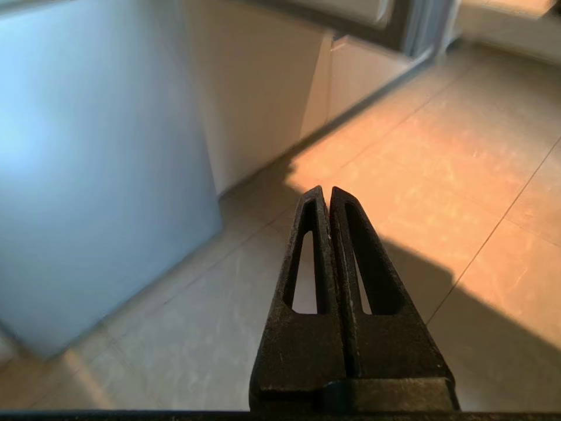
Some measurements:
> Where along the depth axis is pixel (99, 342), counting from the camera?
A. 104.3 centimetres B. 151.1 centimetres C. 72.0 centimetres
A
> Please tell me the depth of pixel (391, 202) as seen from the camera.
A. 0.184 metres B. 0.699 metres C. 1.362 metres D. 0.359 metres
C
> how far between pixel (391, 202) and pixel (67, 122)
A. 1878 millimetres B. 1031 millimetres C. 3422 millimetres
B
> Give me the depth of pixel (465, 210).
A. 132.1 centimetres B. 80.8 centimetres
A
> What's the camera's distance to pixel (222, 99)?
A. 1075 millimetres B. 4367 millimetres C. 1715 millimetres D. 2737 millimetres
A
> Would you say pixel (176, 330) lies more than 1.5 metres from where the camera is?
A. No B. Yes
A
